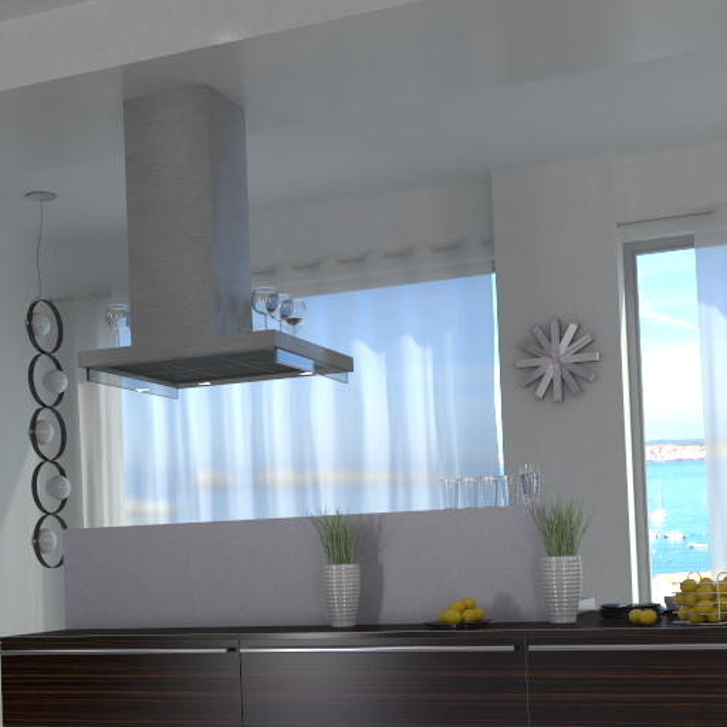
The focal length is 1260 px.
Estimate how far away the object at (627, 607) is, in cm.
489.6
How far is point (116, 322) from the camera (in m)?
5.732
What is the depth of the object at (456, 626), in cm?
469.9
